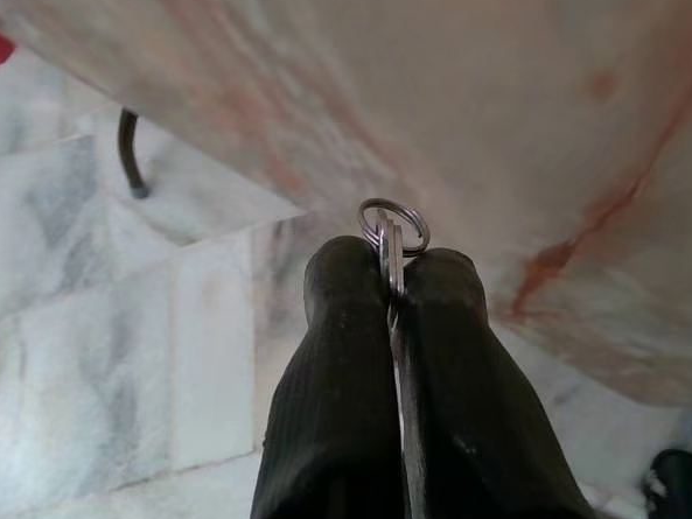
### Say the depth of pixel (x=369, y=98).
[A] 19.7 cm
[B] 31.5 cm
A

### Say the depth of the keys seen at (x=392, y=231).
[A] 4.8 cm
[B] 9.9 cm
B

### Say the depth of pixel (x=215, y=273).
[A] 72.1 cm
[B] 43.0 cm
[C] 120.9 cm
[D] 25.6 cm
A

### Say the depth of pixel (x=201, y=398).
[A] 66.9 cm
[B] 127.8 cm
A

